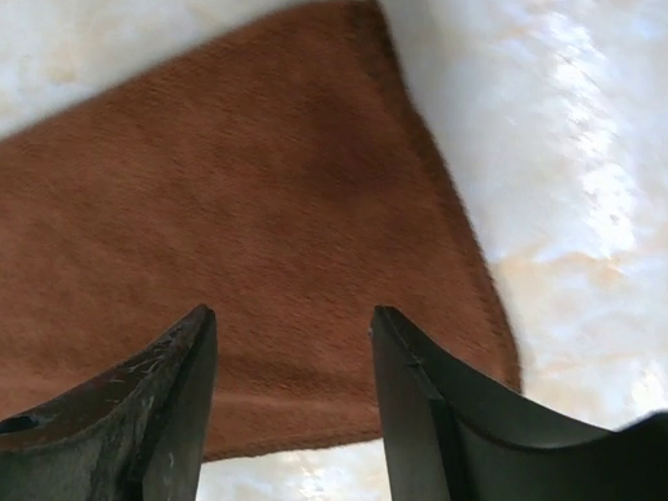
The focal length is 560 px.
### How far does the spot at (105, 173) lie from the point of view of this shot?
Depth: 0.181 m.

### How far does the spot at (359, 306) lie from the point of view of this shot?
Depth: 0.187 m.

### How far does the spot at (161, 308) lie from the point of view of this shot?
Depth: 0.202 m.

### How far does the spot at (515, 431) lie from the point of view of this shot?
Depth: 0.069 m.

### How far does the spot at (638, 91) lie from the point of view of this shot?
Depth: 0.147 m.

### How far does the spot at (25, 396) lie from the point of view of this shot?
Depth: 0.234 m.

